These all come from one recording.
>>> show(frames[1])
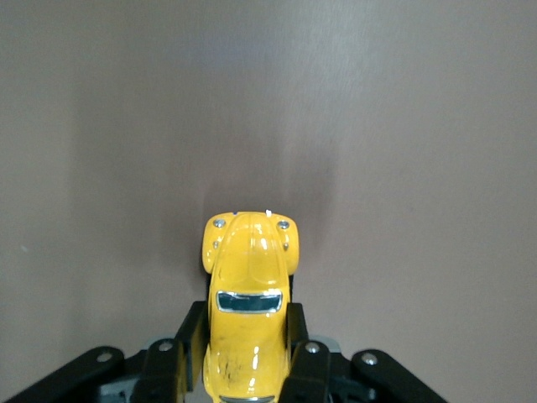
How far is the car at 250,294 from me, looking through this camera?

5.6 inches

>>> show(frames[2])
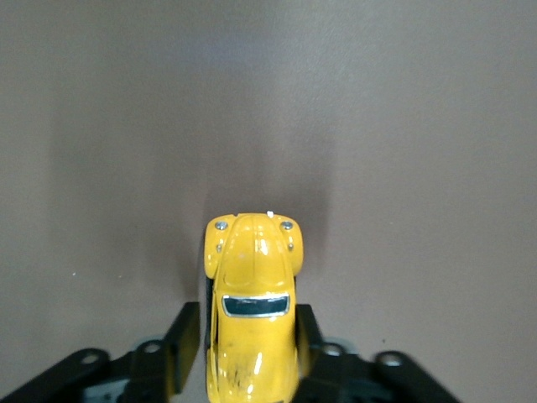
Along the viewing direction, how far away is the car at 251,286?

5.2 inches

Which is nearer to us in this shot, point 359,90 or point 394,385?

point 394,385

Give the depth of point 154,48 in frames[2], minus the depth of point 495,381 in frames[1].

-1.4 inches

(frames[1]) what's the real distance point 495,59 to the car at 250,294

7.1 inches

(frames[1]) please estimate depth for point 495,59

6.9 inches

